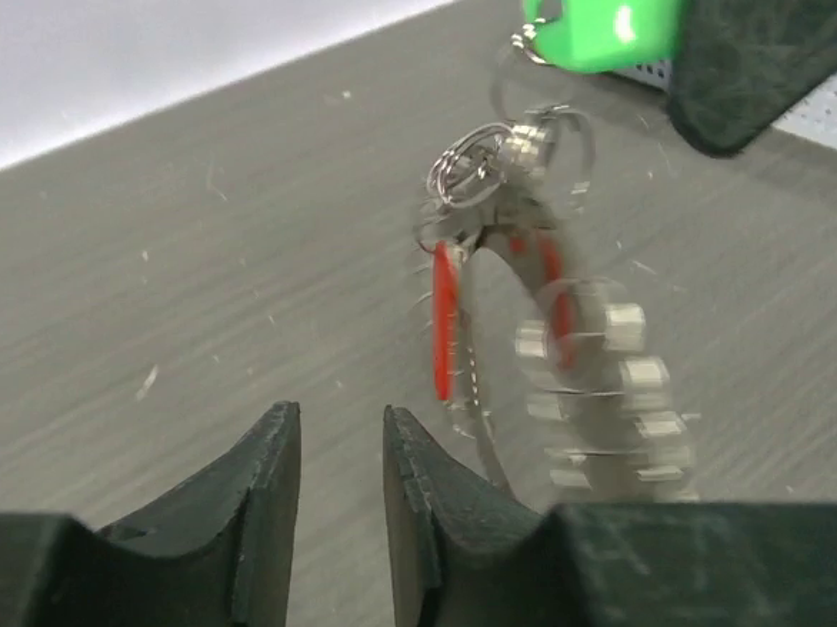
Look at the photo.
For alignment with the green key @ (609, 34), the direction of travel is right.
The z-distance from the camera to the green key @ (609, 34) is 99 millimetres.
